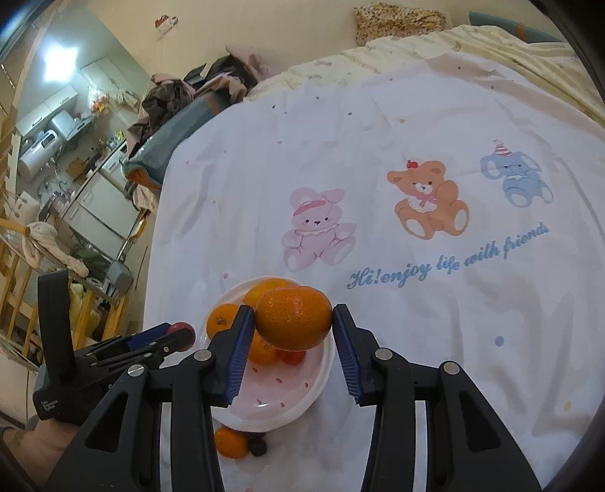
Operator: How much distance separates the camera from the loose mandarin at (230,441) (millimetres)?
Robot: About 187 millimetres.
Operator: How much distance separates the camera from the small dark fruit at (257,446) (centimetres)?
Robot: Close to 18.8 centimetres.
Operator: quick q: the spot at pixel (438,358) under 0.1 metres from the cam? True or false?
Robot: False.
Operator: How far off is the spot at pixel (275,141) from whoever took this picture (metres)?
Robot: Estimated at 0.471 metres.
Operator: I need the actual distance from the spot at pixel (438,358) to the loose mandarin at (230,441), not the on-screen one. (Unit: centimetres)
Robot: Just about 23.4 centimetres.
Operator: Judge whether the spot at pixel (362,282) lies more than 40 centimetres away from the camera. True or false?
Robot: False.
